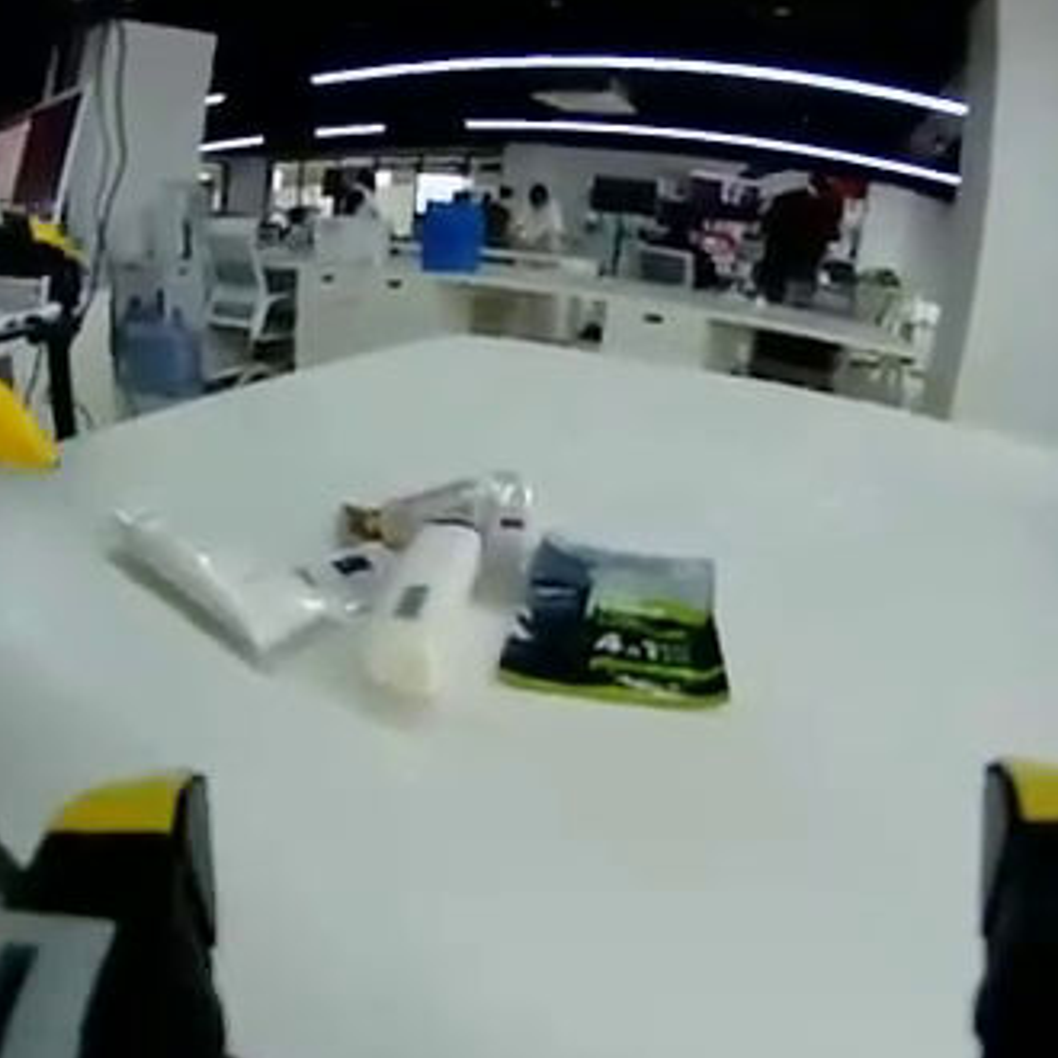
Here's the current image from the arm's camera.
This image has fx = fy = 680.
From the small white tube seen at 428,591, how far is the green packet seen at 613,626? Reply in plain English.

About 11.0 centimetres.

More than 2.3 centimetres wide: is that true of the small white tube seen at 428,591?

yes

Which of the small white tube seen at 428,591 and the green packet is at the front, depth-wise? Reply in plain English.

The small white tube.

